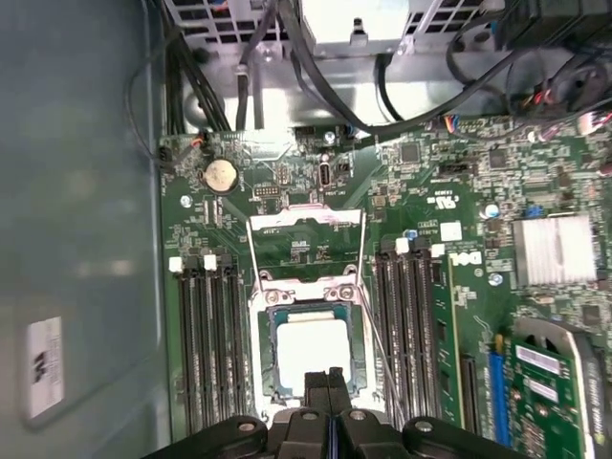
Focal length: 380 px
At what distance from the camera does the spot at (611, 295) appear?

24.4 centimetres

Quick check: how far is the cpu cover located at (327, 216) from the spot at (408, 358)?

10.2 centimetres

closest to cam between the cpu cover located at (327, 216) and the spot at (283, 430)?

The spot at (283, 430)

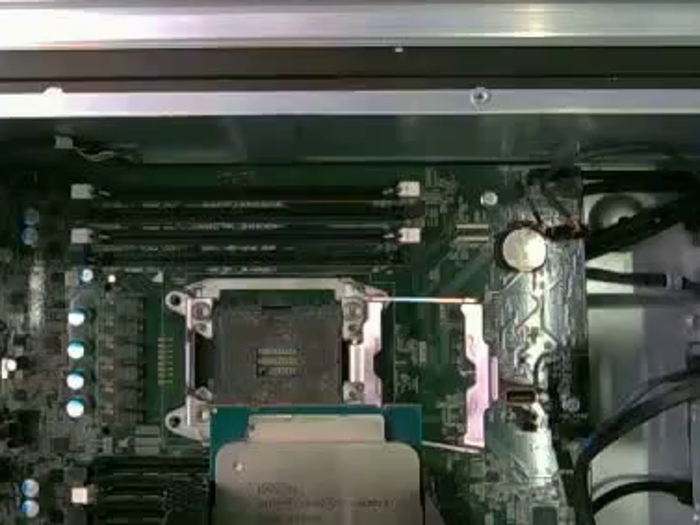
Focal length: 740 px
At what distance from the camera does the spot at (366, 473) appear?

15.5 centimetres

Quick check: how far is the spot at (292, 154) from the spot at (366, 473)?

19.8 centimetres

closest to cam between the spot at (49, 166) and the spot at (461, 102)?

The spot at (461, 102)

